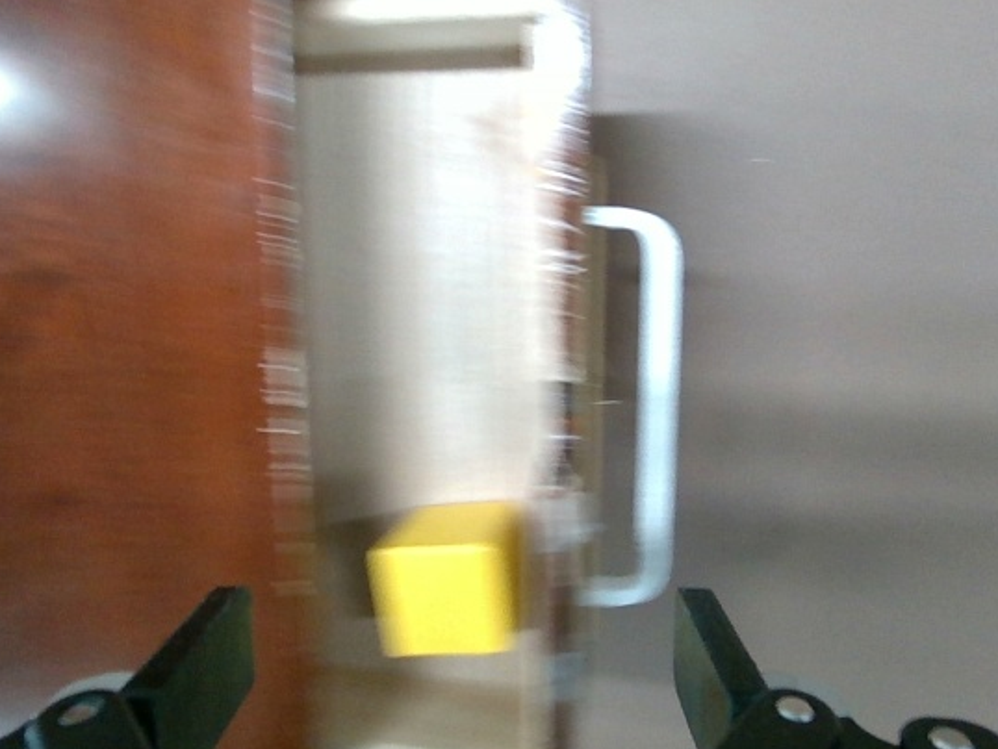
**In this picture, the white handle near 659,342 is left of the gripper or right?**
Confirmed: right.

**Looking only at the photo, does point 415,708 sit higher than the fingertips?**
No.

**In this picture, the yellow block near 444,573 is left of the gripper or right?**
Confirmed: left.

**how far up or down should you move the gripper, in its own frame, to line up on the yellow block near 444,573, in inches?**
It's 1.9 inches down.

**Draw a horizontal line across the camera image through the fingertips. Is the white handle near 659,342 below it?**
No.

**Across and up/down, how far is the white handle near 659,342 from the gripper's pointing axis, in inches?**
You'd move 3.9 inches right and 1.3 inches up.

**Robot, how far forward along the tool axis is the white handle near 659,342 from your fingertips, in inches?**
Looks like 10.6 inches.

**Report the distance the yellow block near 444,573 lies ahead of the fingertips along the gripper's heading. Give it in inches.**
Approximately 5.1 inches.

